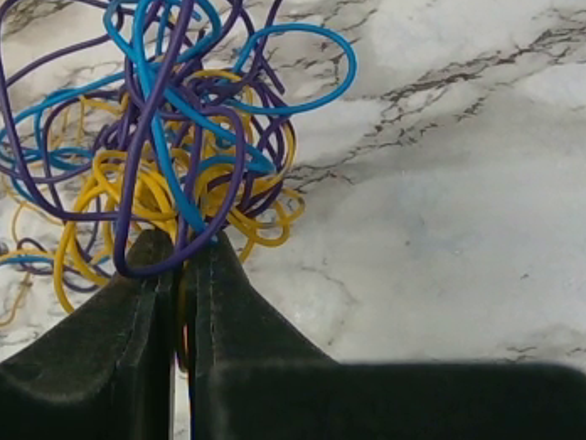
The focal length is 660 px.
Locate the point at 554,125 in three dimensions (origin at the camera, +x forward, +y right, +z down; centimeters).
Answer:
(22.4, 8.5, -3.1)

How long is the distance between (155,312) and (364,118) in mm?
168

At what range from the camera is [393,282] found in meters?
0.228

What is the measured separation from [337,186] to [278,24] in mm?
78

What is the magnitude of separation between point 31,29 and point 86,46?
0.043 metres

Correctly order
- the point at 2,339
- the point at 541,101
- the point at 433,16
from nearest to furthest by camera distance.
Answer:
the point at 541,101, the point at 433,16, the point at 2,339

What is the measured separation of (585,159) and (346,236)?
80 mm

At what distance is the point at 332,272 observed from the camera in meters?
0.236

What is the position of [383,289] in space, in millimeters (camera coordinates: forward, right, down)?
(229, 29, 23)

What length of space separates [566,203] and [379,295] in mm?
65

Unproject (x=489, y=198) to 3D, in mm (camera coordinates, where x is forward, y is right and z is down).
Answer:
(225, 64, -8)

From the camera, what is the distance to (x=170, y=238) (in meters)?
0.137

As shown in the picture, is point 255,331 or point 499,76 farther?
point 499,76

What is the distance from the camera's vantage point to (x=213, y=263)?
118mm

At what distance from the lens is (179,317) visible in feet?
0.357

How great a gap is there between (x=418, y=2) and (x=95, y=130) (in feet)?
0.490

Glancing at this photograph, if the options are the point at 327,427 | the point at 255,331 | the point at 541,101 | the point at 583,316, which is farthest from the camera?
the point at 541,101

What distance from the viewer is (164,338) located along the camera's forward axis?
0.097 m

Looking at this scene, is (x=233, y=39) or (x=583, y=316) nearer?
(x=583, y=316)

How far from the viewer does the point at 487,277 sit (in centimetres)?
21.9

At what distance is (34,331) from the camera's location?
271 millimetres

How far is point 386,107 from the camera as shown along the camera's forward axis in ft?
0.808
